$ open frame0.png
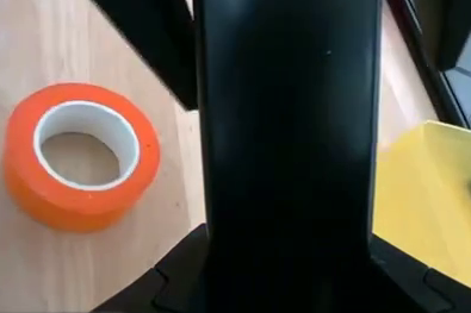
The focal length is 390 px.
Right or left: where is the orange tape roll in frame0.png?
left
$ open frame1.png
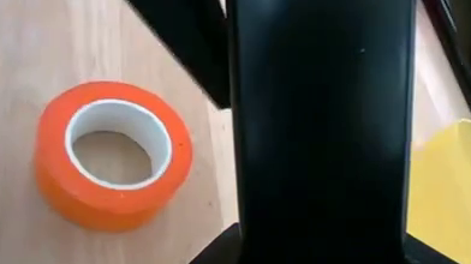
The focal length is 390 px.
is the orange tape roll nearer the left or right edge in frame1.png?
left
